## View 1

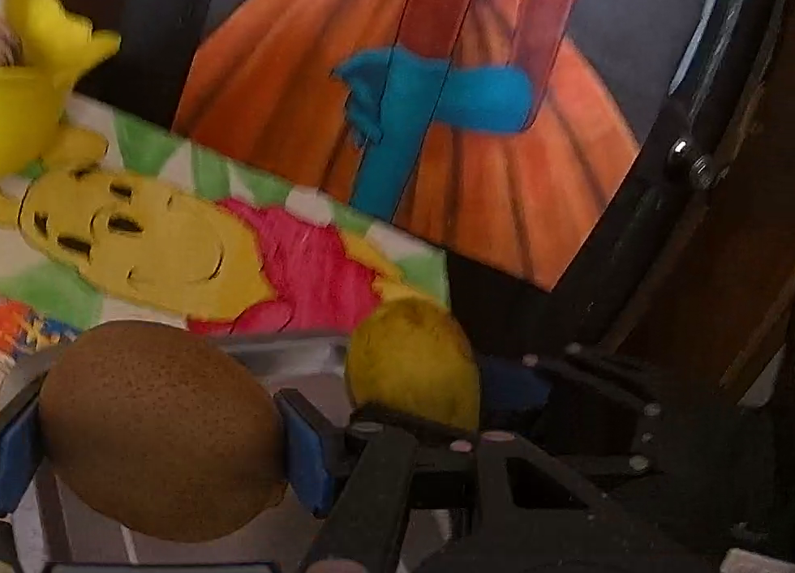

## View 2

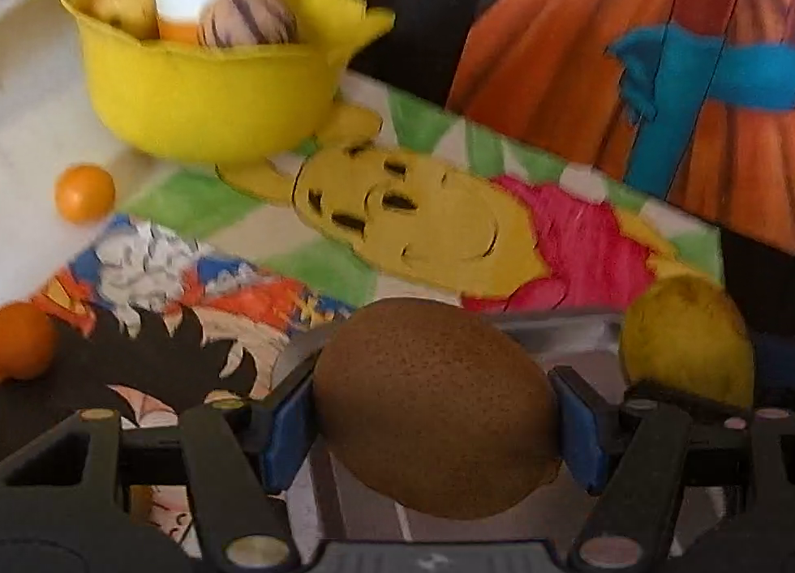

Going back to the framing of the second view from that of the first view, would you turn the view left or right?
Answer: Left.
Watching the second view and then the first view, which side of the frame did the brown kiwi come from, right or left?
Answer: Right.
